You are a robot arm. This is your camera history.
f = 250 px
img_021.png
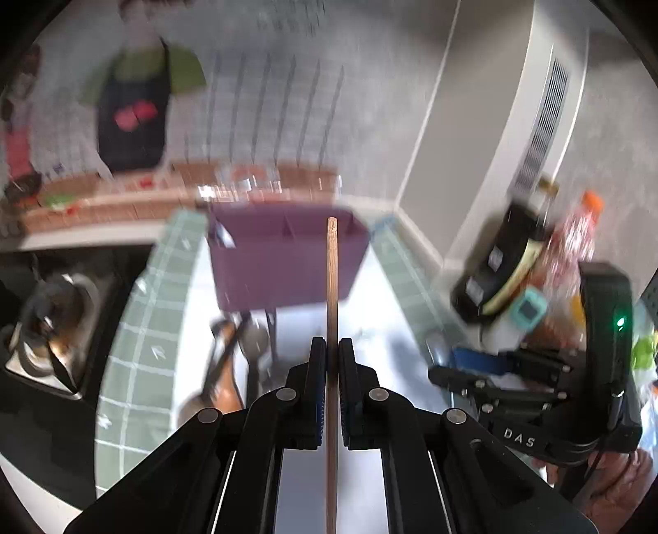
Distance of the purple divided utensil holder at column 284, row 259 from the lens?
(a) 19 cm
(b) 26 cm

b

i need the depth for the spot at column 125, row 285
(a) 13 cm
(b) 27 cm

b

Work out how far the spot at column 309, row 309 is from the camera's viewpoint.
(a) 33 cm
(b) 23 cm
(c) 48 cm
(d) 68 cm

a

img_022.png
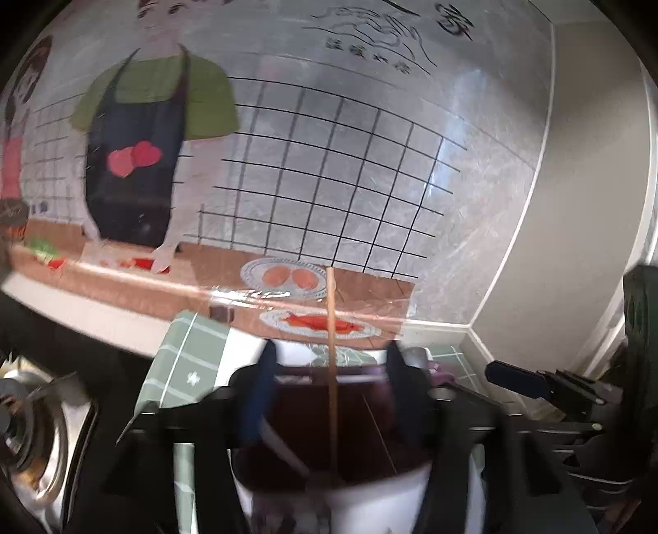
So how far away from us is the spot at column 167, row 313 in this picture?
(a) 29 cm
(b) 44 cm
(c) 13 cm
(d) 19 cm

a

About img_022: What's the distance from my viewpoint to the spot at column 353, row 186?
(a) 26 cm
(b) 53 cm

a

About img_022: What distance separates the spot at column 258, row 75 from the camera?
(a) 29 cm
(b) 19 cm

b

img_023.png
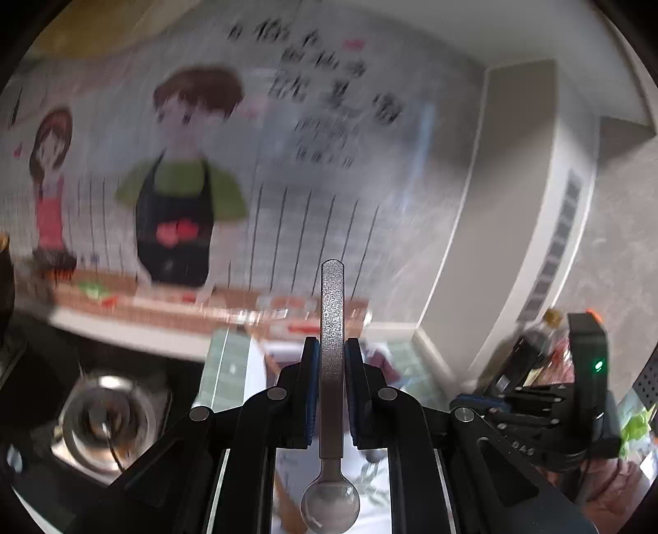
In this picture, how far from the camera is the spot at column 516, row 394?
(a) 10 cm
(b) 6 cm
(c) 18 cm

c

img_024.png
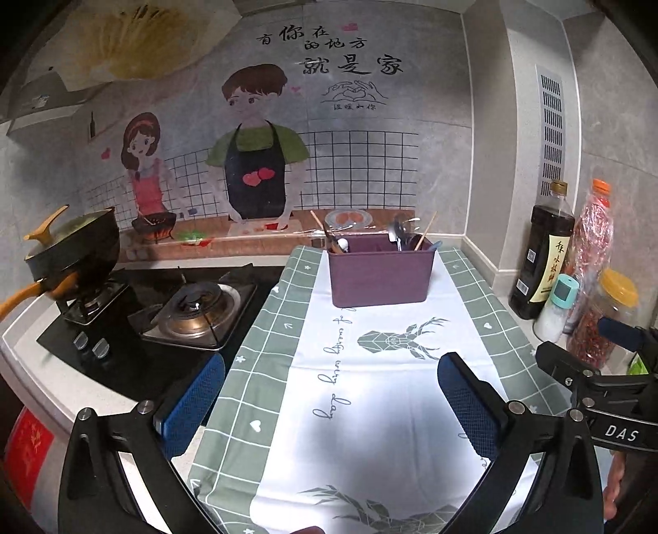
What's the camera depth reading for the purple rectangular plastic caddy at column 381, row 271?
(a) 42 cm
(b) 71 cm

a

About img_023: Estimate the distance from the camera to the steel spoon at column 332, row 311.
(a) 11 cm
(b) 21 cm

a

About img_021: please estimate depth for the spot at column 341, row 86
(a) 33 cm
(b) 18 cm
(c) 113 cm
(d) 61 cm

a

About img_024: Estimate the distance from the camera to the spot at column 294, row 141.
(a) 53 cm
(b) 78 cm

a

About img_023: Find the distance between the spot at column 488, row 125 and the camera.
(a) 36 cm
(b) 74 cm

a

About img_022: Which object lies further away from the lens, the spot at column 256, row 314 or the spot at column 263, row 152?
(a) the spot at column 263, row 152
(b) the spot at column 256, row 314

b

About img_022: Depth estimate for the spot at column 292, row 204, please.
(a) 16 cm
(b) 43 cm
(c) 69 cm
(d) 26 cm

d

